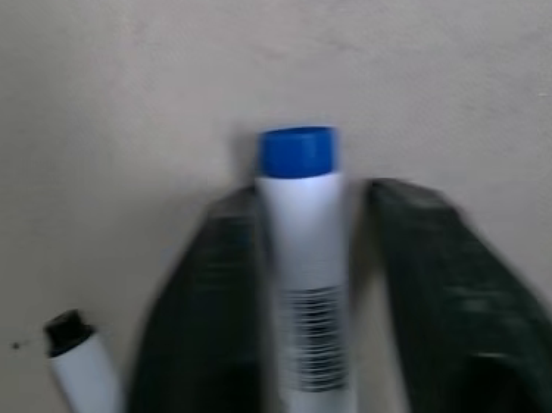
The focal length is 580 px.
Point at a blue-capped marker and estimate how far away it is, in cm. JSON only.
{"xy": [299, 268], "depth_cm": 9.6}
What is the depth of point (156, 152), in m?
0.106
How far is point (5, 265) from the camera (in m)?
0.106
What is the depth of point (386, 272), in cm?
8.3
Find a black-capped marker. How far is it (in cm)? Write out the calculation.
Position in the image: (81, 371)
Edge pixels: (61, 391), (114, 370)
Size in the image = sqrt((114 - 61)**2 + (391 - 370)**2) = 57 px
Physical size ~ 1.0 cm
Distance = focal length * physical size / size in the image = 580 * 1.0 / 57 = 10.2 cm
